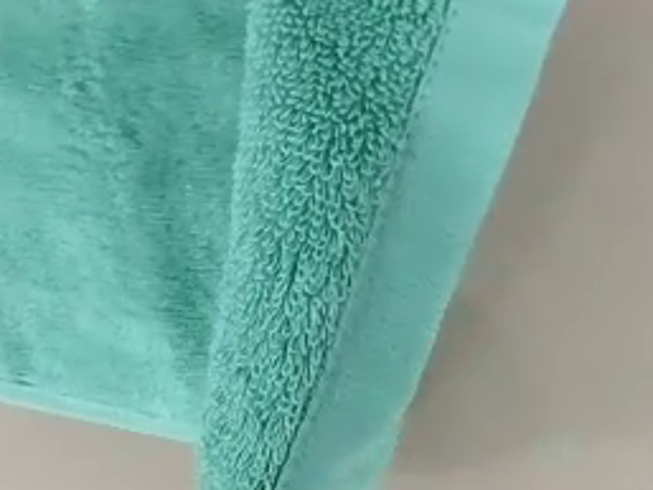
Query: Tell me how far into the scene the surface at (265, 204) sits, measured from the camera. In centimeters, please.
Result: ~13.5 cm
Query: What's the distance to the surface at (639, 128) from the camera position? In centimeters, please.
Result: ~22.0 cm
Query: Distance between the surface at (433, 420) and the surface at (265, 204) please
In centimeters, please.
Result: ~13.1 cm
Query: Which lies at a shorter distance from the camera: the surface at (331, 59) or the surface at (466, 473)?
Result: the surface at (331, 59)
